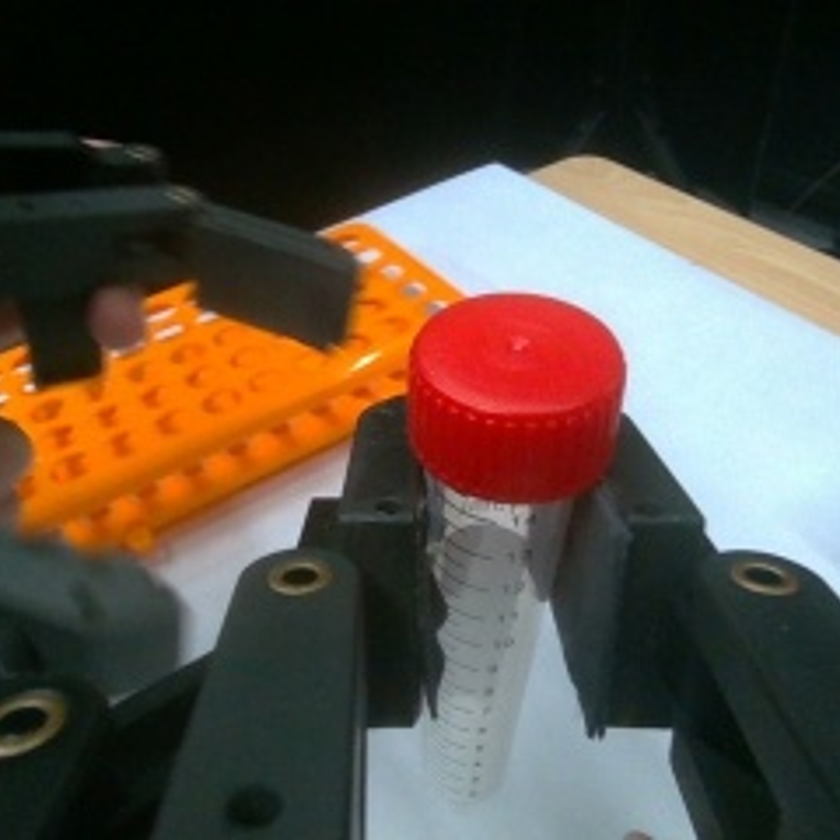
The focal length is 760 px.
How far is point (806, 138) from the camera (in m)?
1.390
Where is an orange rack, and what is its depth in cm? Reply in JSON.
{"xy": [208, 407], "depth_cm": 33.9}
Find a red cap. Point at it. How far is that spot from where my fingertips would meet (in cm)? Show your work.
Where the fingertips would meet: at (471, 463), depth ≈ 11.2 cm
Red cap: at (519, 358), depth ≈ 6.3 cm
Forward = object depth − fingertip depth = 6.3 − 11.2 = -4.9 cm
Right of the fingertips ≈ 0.0 cm
Down from the fingertips ≈ -1.2 cm
Total distance = √(forward² + right² + down²) = √((-4.9)² + 0.0² + (-1.2)²) = 5.0 cm
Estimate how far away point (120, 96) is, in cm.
89.8
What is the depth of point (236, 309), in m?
0.179
